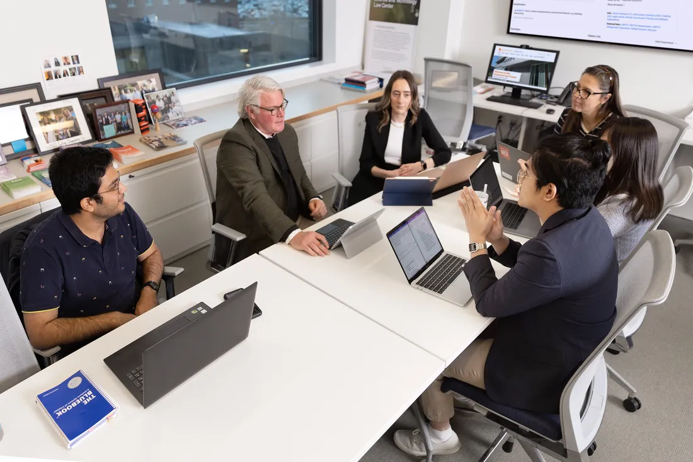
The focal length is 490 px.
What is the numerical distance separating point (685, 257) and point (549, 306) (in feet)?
8.91

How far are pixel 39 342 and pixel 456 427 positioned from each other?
5.51ft

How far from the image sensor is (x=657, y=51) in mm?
3906

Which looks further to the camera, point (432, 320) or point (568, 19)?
point (568, 19)

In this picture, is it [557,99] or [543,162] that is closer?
[543,162]

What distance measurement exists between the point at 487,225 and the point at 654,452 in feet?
4.26

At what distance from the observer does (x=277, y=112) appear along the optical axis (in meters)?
2.39

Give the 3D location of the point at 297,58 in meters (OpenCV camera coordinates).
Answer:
(-0.47, -1.66, 4.75)

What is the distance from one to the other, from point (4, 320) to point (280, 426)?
83 centimetres

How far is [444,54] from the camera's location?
4727 mm

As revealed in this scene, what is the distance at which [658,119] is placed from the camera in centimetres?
309

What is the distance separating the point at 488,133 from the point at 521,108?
0.33 metres

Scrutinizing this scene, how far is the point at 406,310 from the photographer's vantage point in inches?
67.2

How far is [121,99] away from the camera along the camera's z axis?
317 centimetres

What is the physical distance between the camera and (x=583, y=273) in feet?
4.81

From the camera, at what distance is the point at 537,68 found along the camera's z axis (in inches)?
170

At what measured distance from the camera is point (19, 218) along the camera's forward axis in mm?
2398

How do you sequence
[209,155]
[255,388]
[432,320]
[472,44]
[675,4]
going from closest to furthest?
1. [255,388]
2. [432,320]
3. [209,155]
4. [675,4]
5. [472,44]

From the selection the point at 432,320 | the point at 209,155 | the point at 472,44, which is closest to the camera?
the point at 432,320

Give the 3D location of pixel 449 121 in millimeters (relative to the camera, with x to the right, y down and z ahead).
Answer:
(860, -915, 4121)

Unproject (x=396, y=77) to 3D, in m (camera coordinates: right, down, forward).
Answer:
(0.30, -0.92, 2.94)

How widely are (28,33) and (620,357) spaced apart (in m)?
3.65

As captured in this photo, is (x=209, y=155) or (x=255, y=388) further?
(x=209, y=155)
